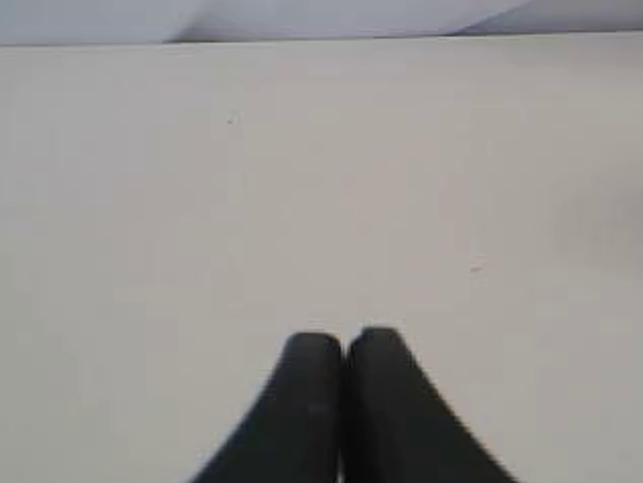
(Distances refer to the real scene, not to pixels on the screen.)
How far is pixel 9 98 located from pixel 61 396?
0.920 feet

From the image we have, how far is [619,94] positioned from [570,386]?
0.886ft

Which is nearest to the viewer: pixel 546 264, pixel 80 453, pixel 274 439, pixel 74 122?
pixel 274 439

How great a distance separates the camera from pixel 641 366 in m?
0.401

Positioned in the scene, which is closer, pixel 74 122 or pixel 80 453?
pixel 80 453

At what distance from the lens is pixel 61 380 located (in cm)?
40.5

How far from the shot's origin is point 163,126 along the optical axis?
0.582 m

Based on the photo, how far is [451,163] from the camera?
0.538 m

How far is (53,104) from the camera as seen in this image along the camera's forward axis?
0.610 m

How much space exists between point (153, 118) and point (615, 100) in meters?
0.277

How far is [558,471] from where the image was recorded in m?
0.358

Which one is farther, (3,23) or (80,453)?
(3,23)

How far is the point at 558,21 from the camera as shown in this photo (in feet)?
2.249

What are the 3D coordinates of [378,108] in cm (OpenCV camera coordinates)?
(3.4, -8.0, 59.5)

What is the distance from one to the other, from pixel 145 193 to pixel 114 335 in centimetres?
11.4

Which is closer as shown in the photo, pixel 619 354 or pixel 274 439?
pixel 274 439

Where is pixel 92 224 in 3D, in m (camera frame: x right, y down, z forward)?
(-0.114, -0.009, 0.499)

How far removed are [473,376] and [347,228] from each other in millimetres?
118

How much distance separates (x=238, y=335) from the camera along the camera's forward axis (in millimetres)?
424

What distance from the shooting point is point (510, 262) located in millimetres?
461

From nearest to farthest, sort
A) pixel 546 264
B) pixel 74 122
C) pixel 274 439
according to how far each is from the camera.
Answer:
pixel 274 439, pixel 546 264, pixel 74 122

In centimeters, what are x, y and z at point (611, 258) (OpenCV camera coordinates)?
(13.4, 0.8, 46.2)

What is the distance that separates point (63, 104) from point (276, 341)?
267 millimetres
